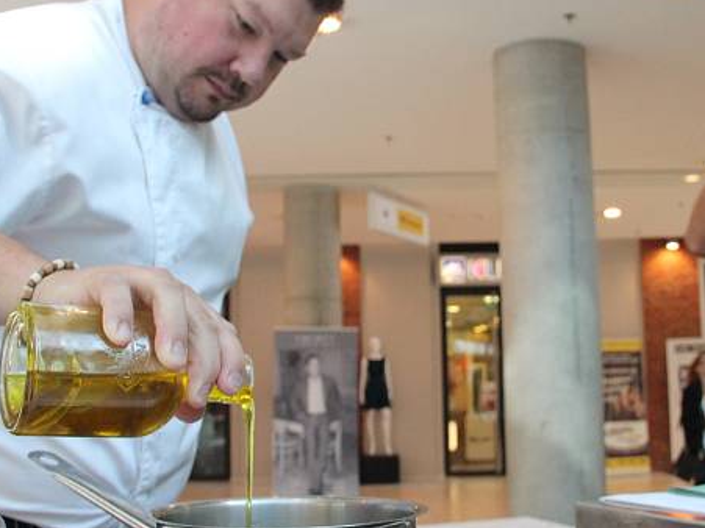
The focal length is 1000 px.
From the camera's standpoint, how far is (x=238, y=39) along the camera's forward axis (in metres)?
1.23

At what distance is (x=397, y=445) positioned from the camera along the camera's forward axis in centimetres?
1349

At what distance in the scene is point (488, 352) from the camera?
13941mm

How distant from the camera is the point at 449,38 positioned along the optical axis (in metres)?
5.95

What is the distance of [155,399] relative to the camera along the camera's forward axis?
792 mm

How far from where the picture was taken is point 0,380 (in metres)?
0.77

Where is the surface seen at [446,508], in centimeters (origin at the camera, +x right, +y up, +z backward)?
(92, -240, -975)

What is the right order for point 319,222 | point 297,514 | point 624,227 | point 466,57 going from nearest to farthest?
1. point 297,514
2. point 466,57
3. point 319,222
4. point 624,227

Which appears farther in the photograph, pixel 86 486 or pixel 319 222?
pixel 319 222

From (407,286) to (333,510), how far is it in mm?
13097

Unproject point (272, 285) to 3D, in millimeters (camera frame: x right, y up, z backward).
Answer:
(-1119, -298, -14070)

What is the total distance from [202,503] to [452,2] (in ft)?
15.9

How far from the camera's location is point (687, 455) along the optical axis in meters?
9.11

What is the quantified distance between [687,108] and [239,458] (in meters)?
8.63

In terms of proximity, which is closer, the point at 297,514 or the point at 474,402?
the point at 297,514

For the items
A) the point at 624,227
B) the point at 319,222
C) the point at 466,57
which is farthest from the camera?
the point at 624,227

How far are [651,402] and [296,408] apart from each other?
8.00m

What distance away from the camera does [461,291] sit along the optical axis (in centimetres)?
1404

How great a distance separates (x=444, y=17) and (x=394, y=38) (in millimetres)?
433

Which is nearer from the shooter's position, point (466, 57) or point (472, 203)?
point (466, 57)

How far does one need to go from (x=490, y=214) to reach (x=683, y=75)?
549cm

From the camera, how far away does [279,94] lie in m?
7.05

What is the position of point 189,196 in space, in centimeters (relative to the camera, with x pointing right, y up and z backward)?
(-21, 9, -132)
